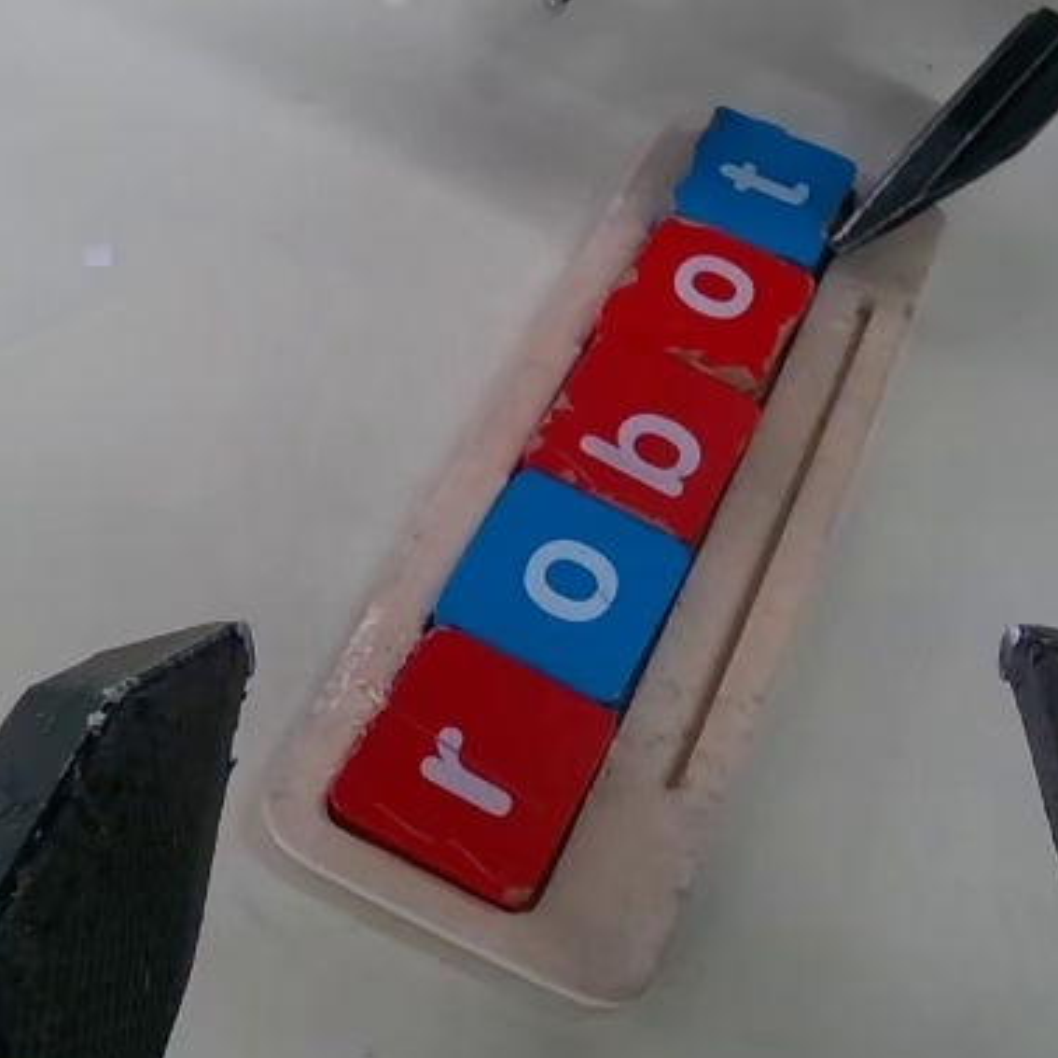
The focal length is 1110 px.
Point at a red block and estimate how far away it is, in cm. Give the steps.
Location: (477, 762)
Opposite edges: (423, 865), (525, 666)
Span in the image = sqrt((525 - 423)^2 + (865 - 666)^2) = 224 px
True span ≈ 3.2 cm
Distance = focal length * true span / span in the image = 1110 * 3.2 / 224 = 15.9 cm
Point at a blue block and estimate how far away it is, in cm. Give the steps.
Location: (563, 580)
Opposite edges: (475, 540), (658, 630)
Span in the image = sqrt((658 - 475)^2 + (630 - 540)^2) = 204 px
True span ≈ 3.2 cm
Distance = focal length * true span / span in the image = 1110 * 3.2 / 204 = 17.4 cm
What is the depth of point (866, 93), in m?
0.243
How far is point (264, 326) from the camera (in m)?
0.198
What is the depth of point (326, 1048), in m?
0.147
